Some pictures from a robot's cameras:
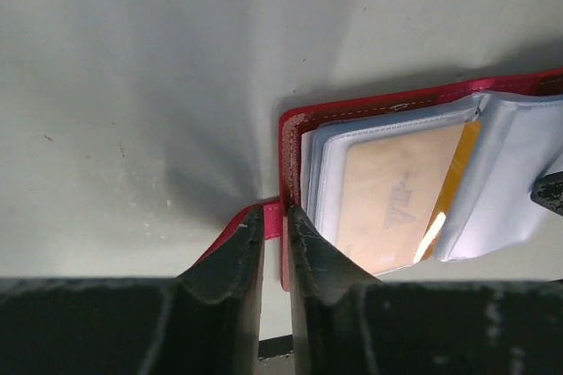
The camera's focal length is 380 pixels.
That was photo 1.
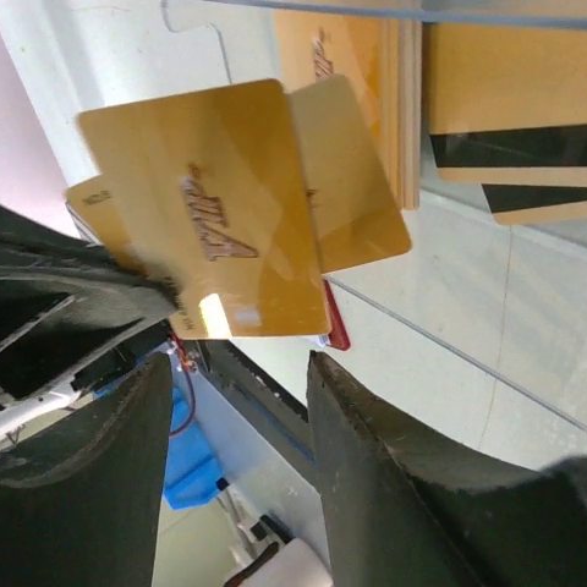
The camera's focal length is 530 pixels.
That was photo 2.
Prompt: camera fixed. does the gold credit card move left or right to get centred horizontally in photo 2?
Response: right

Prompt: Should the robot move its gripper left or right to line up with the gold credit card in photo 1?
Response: right

